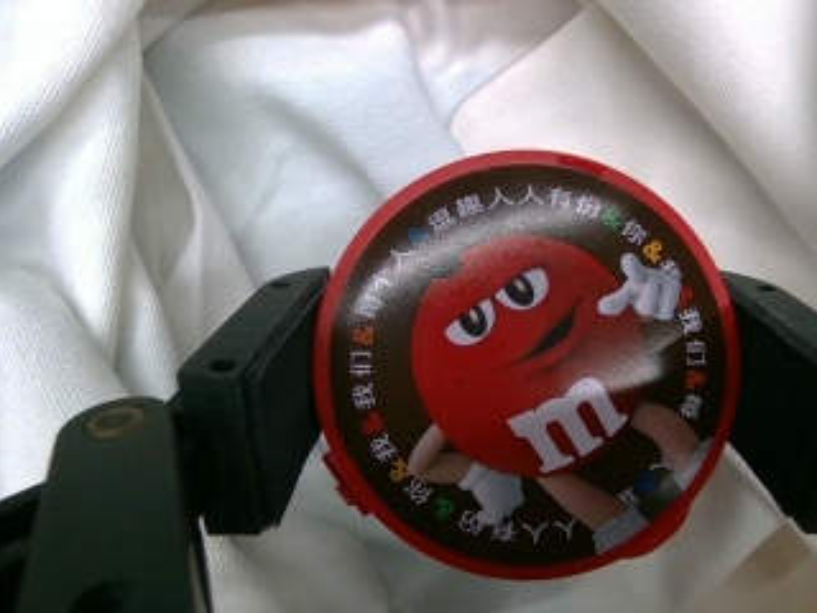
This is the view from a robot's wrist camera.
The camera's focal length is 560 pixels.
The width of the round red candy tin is 5.6 cm.
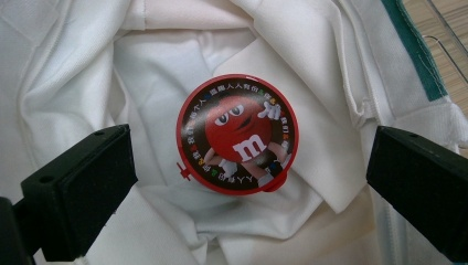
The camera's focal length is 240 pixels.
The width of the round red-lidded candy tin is 6.2 cm.
